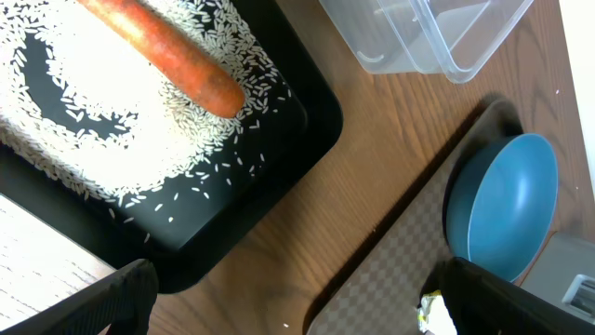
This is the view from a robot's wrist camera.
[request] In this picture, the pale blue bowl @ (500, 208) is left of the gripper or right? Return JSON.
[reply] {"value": "right"}
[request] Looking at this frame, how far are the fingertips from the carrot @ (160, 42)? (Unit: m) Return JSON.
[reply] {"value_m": 0.16}
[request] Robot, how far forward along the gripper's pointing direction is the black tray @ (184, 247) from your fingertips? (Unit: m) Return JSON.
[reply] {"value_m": 0.11}
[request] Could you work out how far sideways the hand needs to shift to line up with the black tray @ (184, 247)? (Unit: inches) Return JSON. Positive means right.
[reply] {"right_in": -3}
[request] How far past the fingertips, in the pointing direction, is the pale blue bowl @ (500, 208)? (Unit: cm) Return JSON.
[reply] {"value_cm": 29}
